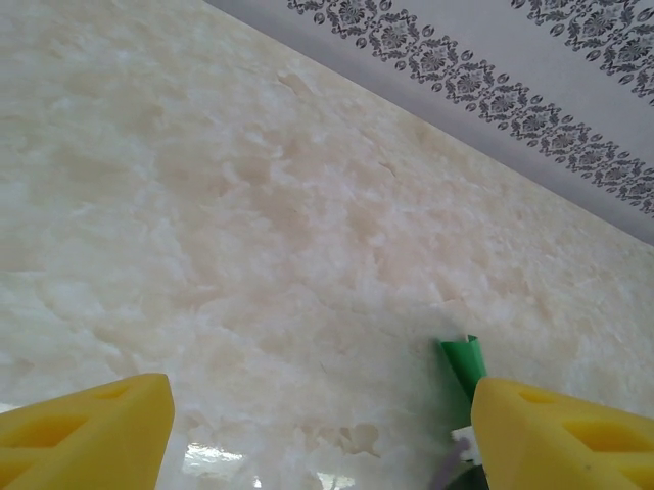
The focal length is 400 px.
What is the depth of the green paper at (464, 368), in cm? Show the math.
Real span ~ 3.1 cm
Edge pixels: (454, 373), (482, 361)
Apparent span = sqrt((482 - 454)**2 + (373 - 361)**2) = 30 px
Depth = focal length * real span / apparent span = 400 * 3.1 / 30 = 41.3 cm
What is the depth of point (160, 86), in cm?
38.8
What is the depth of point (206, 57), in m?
0.425
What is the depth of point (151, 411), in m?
0.083
